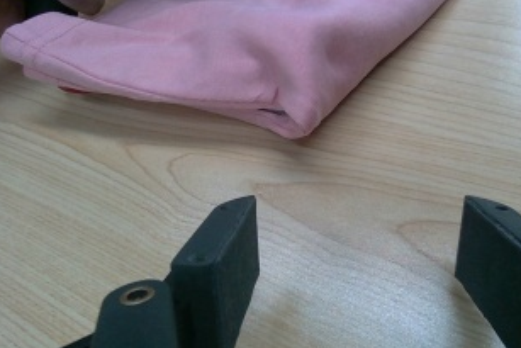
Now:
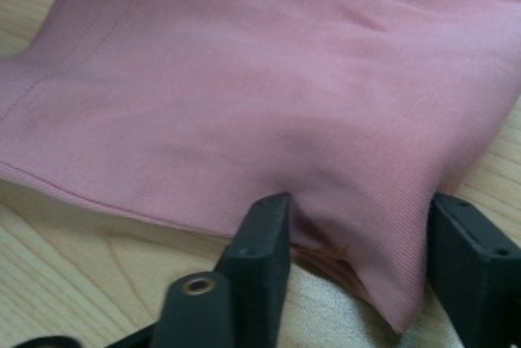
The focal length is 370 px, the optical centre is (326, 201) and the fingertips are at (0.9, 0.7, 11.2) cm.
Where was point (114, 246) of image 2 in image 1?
[130, 150]
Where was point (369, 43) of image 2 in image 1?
out of view
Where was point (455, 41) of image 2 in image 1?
out of view
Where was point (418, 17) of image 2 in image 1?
out of view
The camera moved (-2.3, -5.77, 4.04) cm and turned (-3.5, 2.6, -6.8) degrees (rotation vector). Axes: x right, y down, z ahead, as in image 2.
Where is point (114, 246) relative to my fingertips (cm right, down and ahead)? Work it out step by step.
In image 1: (130, 150)
Lens distortion: small
Corrected for the turn = (130, 150) rotated by (3.5, -2.6, 6.8) degrees = (115, 100)
Parallax in y = 100 - 246 = -146 px
Pixels from centre = 100 - 201 = -101 px
Depth = (focal length × move down - pixels from centre × move ahead) / parallax = (370 × (-5.77) - (-101) × 4.04) / (-146) = (-2134.9 - (-408.04)) / (-146) = -1726.86 / (-146) = 11.8 cm
Right of the camera = (x - centre x) × depth / focal length = (114 - 326) × 11.8 / 370 = -6.8 cm
Down from the camera = (y - centre y) × depth / focal length = (246 - 201) × 11.8 / 370 = 1.4 cm
Offset = (right, down, depth) - fingertips = (-6.8, 1.4, 11.8) - (0.9, 0.7, 11.2) = (-7.7, 0.7, 0.6) cm
Between the fingers? no
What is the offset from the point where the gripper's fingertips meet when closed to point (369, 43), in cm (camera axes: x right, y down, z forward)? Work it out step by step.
In image 1: out of view, so can't triangulate
Estimated depth ≈ 13.2 cm
Right of the camera = (x - centre x) × depth / focal length = (369 - 326) × 13.2 / 370 = 1.5 cm
Down from the camera = (y - centre y) × depth / focal length = (43 - 201) × 13.2 / 370 = -5.6 cm
Offset = (right, down, depth) - fingertips = (1.5, -5.6, 13.2) - (0.9, 0.7, 11.2) = (0.6, -6.3, 2.0) cm
Between the fingers? no
